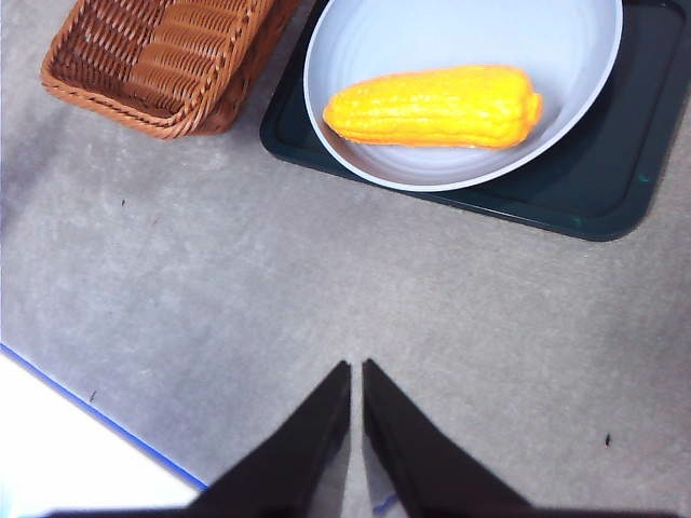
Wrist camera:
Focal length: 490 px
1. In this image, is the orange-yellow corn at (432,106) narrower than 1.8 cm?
No
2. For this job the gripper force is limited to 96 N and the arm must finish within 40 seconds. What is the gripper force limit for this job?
96 N
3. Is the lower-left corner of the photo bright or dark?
Very bright
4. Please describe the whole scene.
A yellow ear of corn lies on a pale plate, which sits on a dark tray on a grey surface. Part of a brown wicker basket is at the upper left, and dark gripper fingers show at the bottom edge. A bright white area with a blue edge fills the lower-left corner.
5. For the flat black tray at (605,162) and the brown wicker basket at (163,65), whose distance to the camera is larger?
The brown wicker basket
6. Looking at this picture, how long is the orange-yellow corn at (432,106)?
About 13.3 cm
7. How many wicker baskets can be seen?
One
